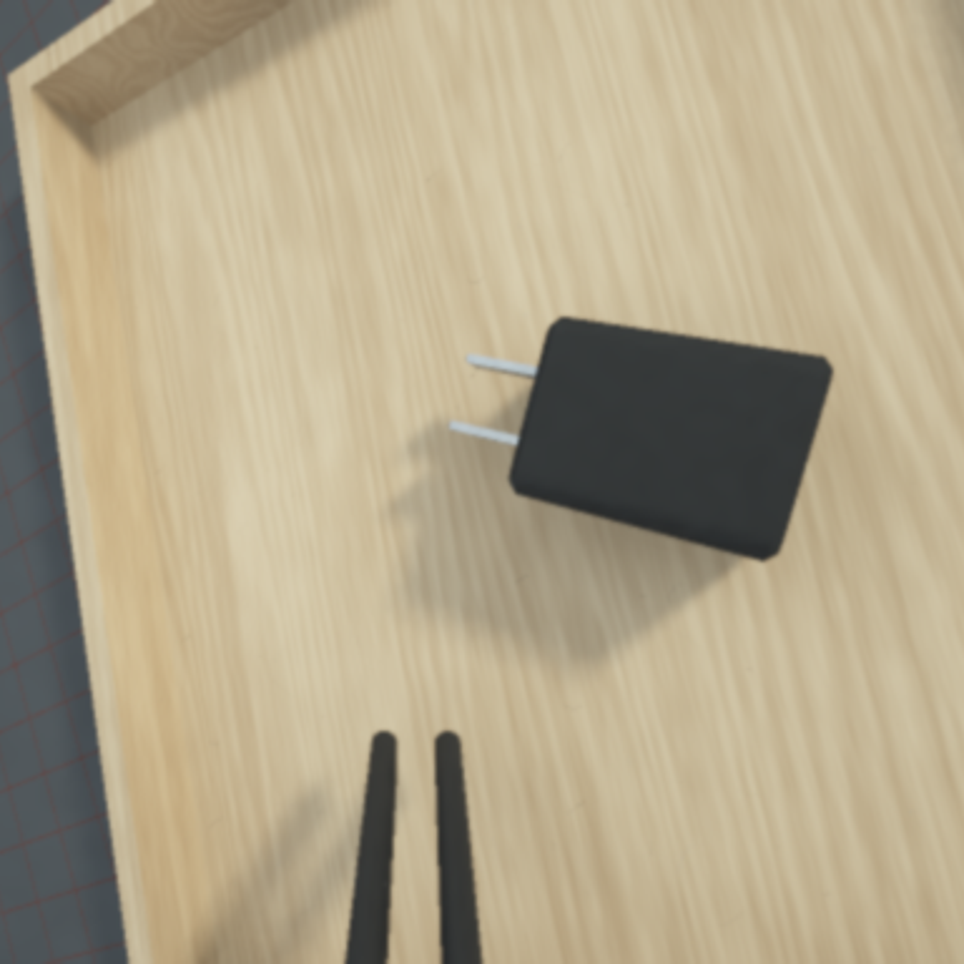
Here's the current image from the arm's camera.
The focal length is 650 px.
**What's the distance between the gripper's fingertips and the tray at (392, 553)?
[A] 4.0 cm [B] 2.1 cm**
[A]

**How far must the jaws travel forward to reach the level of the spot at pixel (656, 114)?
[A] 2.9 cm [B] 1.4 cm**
[A]

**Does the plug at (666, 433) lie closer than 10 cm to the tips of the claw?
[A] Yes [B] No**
[A]

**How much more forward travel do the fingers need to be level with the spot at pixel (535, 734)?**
0.6 cm.

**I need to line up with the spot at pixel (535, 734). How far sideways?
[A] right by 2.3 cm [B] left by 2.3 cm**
[A]

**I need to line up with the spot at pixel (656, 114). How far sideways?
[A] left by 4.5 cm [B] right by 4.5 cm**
[B]

